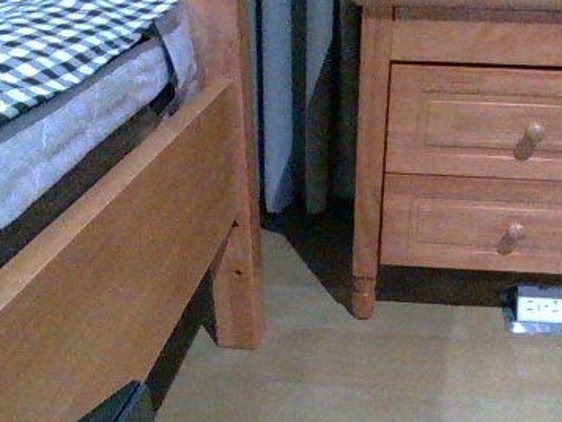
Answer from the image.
**How far is point (93, 24) from where the picture was taken, in cm? No need to be exact. Format: JSON**
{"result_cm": 51}

**What's the as-the-crow-flies distance from point (59, 38) to point (406, 8), in cm? No need to be exact. Format: JSON**
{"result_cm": 43}

**Say which is nearer to the lens: point (186, 347) or point (191, 114). Format: JSON**
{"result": "point (191, 114)"}

**Point (3, 216) to point (191, 114), how far, in cm? No need to be exact. Format: JSON**
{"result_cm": 29}

**Depth reading at point (59, 38), in cm? No need to be exact. Format: JSON**
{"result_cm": 46}

